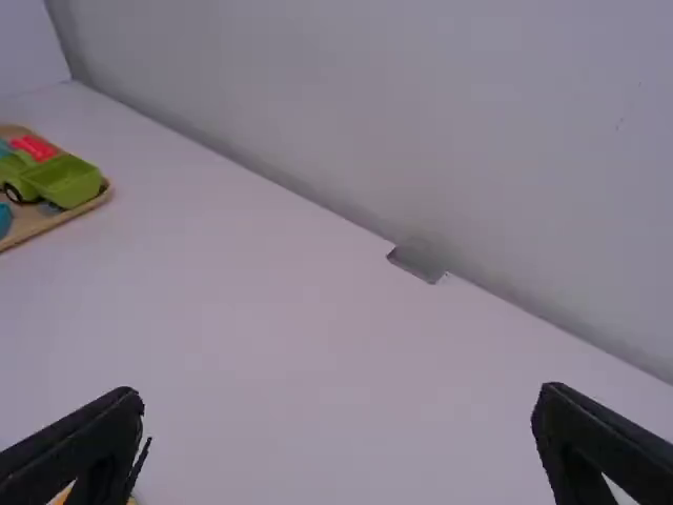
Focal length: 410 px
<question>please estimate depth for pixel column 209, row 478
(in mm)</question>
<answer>It's about 296 mm away.</answer>
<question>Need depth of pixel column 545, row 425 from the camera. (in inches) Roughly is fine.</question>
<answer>4 in from the camera.</answer>
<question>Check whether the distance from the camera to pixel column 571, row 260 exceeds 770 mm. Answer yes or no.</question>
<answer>No.</answer>
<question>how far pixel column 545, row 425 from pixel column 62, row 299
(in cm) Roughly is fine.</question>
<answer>I get 44 cm.</answer>
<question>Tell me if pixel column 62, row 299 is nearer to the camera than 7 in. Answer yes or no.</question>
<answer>No.</answer>
